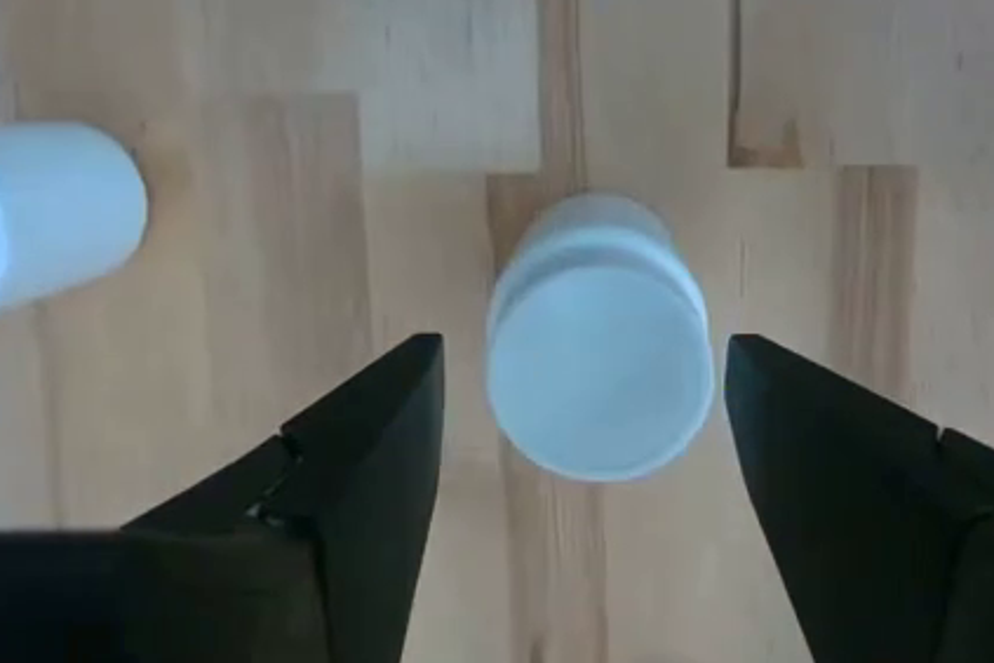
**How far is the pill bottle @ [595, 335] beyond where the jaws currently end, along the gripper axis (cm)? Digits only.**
0.7

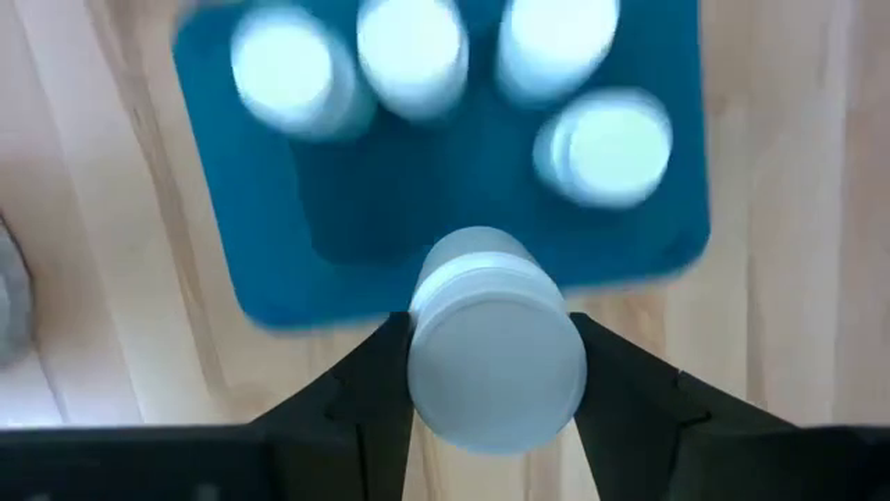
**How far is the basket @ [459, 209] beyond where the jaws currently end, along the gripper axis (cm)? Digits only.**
13.3

